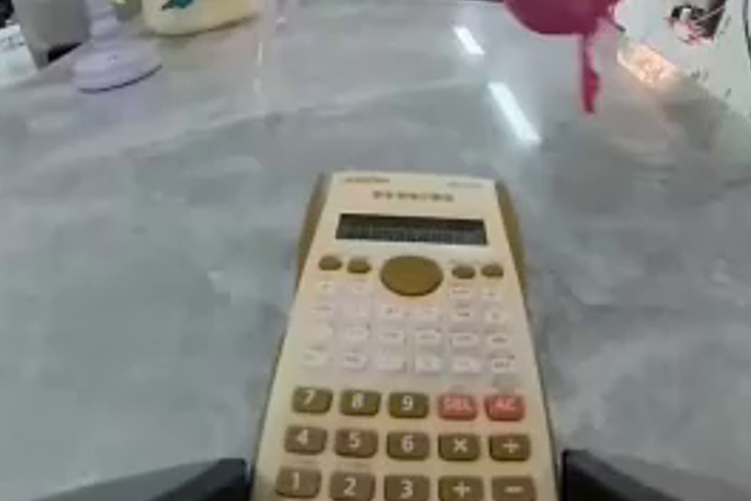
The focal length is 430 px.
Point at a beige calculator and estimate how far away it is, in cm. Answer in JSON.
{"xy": [405, 454], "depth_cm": 9.8}
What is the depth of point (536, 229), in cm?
18.8
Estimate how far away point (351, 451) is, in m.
0.098
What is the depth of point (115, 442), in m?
0.111
